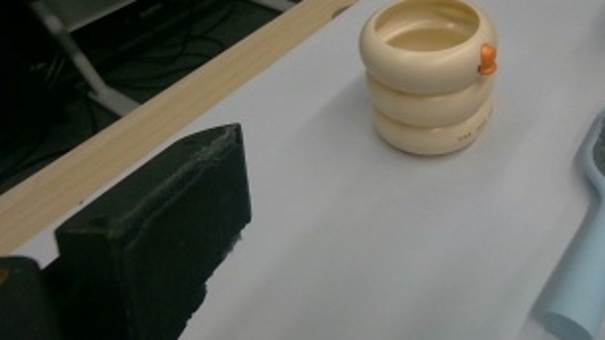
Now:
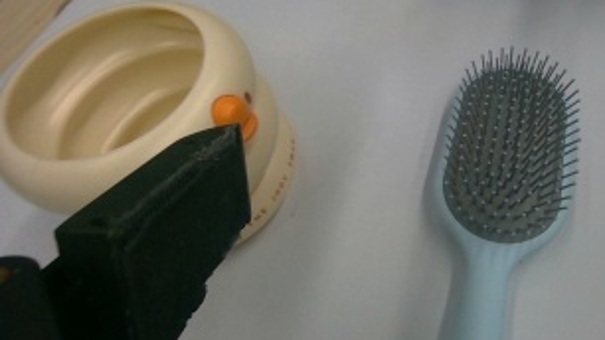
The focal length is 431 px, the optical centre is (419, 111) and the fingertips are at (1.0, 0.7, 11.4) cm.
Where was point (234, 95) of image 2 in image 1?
[491, 48]
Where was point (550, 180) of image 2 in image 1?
out of view
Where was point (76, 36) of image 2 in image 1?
[403, 5]
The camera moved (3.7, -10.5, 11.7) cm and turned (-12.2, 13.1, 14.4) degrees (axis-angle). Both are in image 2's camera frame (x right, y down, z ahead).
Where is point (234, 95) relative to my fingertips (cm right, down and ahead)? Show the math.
Match in image 1: (491, 48)
Lens distortion: small
Corrected for the turn = (491, 48) rotated by (12.2, -13.1, -14.4) degrees = (363, -53)
Parallax in y = -53 - 95 = -148 px
Pixels from centre = -53 - 111 = -164 px
Depth = (focal length × move down - pixels from centre × move ahead) / parallax = (431 × (-10.5) - (-164) × 11.7) / (-148) = (-4525.5 - (-1918.8)) / (-148) = -2606.7 / (-148) = 17.6 cm
Right of the camera = (x - centre x) × depth / focal length = (234 - 419) × 17.6 / 431 = -7.6 cm
Down from the camera = (y - centre y) × depth / focal length = (95 - 111) × 17.6 / 431 = -0.7 cm
From the fingertips = (right, down, depth) - fingertips = (-7.6, -0.7, 17.6) - (1.0, 0.7, 11.4) = (-8.6, -1.4, 6.2) cm
If I closed now, would that point be between the fingertips? no
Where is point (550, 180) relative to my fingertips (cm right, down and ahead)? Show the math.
Match in image 1: out of view, so can't triangulate
Estimated depth ≈ 21.7 cm
Right of the camera = (x - centre x) × depth / focal length = (550 - 419) × 21.7 / 431 = 6.6 cm
Down from the camera = (y - centre y) × depth / focal length = (180 - 111) × 21.7 / 431 = 3.5 cm
From the fingertips = (right, down, depth) - fingertips = (6.6, 3.5, 21.7) - (1.0, 0.7, 11.4) = (5.6, 2.8, 10.3) cm
If I closed now, would that point be between the fingertips? no
